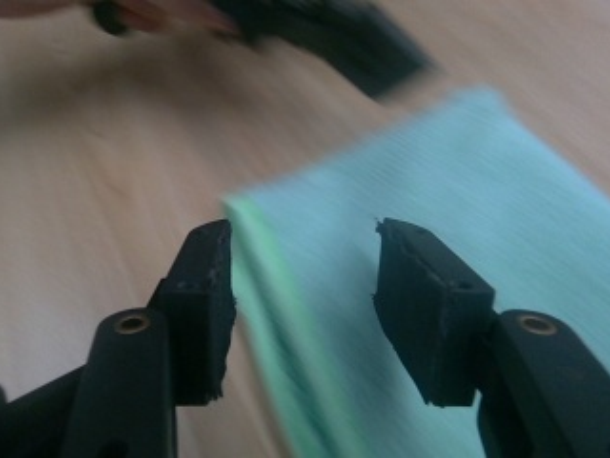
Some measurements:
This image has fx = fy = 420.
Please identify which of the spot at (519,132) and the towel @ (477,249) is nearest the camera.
The towel @ (477,249) is nearer the lens.
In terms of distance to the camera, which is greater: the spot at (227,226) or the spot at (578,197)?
That's the spot at (578,197).
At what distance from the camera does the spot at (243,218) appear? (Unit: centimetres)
It's about 17 centimeters away.
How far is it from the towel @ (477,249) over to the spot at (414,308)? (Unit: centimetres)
Somewhere around 9 centimeters.
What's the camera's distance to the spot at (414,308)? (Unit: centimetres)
9 centimeters or so.
